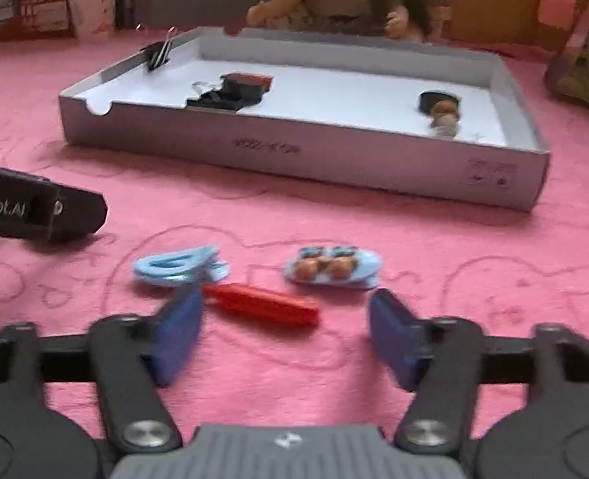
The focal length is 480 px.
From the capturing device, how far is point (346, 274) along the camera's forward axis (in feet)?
0.617

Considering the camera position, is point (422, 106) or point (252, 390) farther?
point (422, 106)

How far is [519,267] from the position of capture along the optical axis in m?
0.206

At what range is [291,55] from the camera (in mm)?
447

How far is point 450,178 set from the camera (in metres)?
0.243

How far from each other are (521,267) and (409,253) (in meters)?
0.054

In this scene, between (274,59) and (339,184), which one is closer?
(339,184)

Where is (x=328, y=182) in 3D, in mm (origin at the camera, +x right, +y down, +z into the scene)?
(19, -31, 266)

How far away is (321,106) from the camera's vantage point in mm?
358

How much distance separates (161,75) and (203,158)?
6.78 inches

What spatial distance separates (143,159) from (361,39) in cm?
25.3

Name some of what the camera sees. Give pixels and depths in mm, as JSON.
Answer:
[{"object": "red clip", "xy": [263, 306], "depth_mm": 177}, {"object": "blue bear-decorated clip", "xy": [334, 267], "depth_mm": 189}, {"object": "pale blue clip", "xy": [179, 267], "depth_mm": 189}]

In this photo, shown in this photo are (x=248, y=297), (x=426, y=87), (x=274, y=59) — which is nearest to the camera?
(x=248, y=297)

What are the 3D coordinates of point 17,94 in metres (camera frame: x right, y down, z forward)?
(-0.269, -0.133, 0.396)

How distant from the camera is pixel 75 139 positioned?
0.295 metres

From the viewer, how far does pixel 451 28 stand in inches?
21.67

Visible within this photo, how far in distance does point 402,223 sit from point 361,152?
0.142 feet

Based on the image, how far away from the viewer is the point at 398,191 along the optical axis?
0.846 feet
